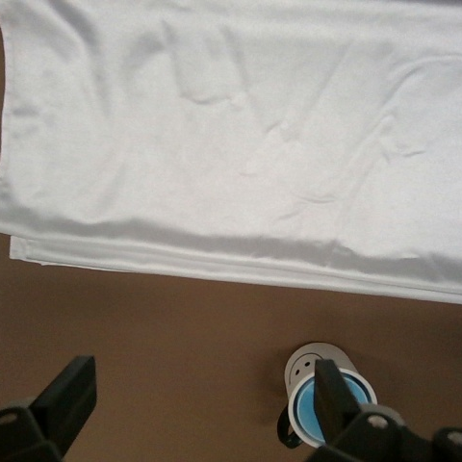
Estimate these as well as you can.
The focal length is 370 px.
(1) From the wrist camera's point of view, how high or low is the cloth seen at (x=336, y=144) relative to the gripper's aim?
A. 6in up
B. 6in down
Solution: A.
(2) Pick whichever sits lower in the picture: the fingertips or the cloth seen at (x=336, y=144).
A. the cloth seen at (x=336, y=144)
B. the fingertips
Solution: B.
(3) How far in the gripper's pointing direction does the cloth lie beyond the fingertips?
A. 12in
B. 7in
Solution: A.
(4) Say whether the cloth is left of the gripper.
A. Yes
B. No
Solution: B.
